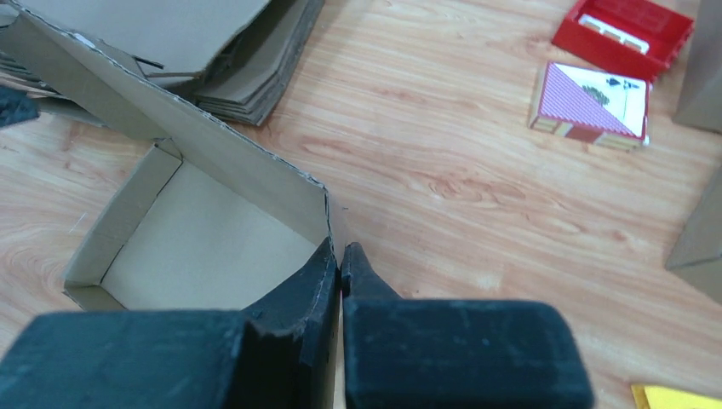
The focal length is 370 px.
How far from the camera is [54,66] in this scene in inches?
7.85

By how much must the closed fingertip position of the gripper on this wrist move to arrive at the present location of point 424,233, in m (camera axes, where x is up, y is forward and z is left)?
(-0.009, 0.161, -0.063)

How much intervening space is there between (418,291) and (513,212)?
0.108 metres

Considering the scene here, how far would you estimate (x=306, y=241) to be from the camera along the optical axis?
0.300 metres

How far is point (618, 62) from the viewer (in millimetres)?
344

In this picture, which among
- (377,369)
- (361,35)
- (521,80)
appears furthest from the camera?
(361,35)

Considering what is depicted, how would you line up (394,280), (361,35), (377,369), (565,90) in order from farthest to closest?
1. (361,35)
2. (565,90)
3. (394,280)
4. (377,369)

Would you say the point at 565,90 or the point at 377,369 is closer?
the point at 377,369

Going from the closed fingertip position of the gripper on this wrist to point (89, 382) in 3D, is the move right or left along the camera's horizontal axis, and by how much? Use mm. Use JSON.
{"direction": "left", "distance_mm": 17}

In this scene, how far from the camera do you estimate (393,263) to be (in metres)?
0.303

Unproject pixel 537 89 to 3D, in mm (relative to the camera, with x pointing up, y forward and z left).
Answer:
(109, 351, -174)

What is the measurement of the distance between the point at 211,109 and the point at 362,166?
5.95 inches

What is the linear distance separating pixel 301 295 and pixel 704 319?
0.338m

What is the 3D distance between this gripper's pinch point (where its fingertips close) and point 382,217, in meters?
0.171

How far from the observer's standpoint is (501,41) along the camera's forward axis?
0.381 metres

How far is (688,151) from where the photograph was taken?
0.324 metres

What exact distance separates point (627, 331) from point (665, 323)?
3.0cm

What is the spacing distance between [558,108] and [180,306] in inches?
14.43

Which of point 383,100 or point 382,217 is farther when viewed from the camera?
point 383,100

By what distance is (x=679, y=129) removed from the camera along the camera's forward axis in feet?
1.089

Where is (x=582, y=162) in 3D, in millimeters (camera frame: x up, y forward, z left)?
(36, 326, -203)

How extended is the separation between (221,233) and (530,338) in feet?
1.002

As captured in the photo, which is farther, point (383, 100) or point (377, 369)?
point (383, 100)

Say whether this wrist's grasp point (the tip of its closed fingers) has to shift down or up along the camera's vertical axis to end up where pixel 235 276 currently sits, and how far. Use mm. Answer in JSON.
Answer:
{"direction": "down", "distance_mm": 43}

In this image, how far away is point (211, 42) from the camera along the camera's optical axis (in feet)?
1.076

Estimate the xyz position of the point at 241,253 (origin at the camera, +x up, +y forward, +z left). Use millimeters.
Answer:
(-42, 302, 96)

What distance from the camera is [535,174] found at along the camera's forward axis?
12.76 inches
